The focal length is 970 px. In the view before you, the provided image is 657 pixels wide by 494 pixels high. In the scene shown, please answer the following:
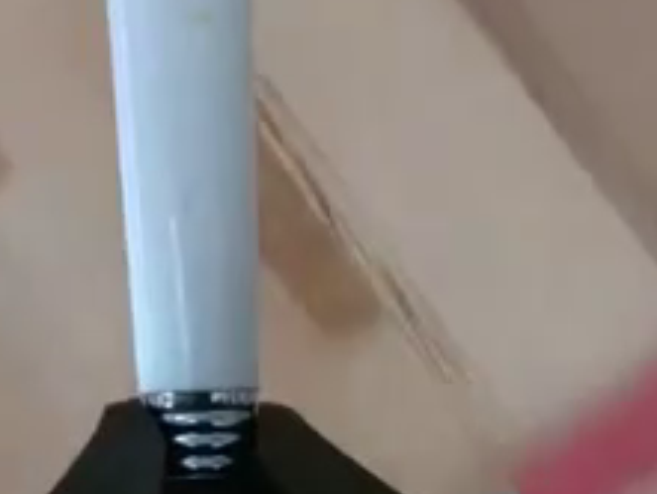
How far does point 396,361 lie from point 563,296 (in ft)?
0.100

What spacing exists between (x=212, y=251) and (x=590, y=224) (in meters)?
0.100

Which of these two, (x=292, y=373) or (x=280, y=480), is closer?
(x=280, y=480)

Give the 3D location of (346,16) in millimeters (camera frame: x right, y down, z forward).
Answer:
(2, -42, 184)

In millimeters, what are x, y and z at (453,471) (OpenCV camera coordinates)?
(21, 39, 174)

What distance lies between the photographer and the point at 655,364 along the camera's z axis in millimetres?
176

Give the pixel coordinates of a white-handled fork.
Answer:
(176, 40)

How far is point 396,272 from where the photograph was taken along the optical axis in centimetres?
17.8

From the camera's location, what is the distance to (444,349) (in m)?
0.177

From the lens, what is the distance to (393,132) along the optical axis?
0.181 metres

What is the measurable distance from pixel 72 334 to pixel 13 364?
0.013m

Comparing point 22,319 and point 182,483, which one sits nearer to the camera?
point 182,483

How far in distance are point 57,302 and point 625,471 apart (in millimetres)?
102

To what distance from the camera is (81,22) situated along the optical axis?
0.596 feet

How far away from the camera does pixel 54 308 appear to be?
17.4 cm

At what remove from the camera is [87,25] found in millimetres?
182

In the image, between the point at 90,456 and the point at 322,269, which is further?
the point at 322,269

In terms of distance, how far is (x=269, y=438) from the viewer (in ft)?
0.313
